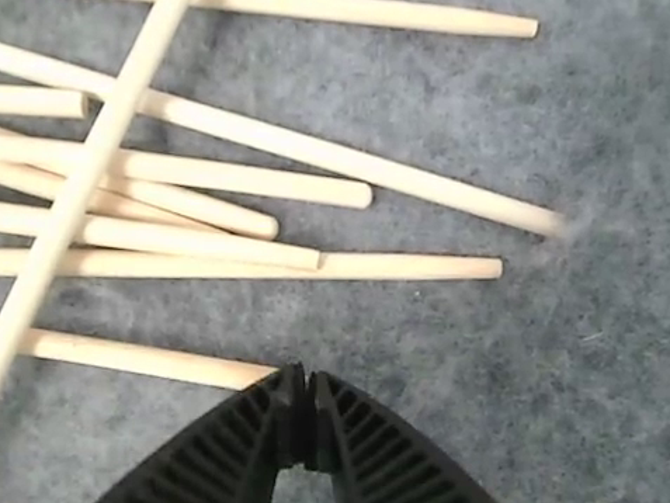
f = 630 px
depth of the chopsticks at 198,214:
13.6 centimetres.
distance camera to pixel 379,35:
14.7 centimetres.
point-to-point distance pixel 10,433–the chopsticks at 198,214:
5.9 centimetres.
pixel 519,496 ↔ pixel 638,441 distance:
2.9 centimetres.
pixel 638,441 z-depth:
13.3 centimetres.
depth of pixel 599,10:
14.9 centimetres.
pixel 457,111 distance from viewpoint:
14.4 centimetres.
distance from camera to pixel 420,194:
13.8 centimetres.
